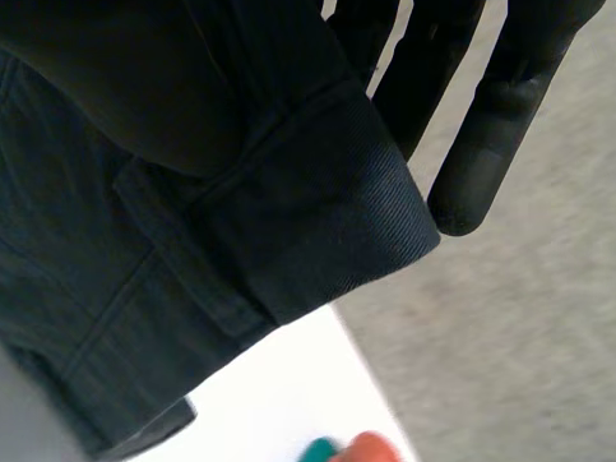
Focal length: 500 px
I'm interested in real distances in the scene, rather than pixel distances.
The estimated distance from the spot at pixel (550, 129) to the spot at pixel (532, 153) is 0.038 m.
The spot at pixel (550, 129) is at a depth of 0.664 m.
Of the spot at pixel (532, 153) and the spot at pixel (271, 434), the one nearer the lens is the spot at pixel (271, 434).
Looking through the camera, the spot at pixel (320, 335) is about 0.720 m away.
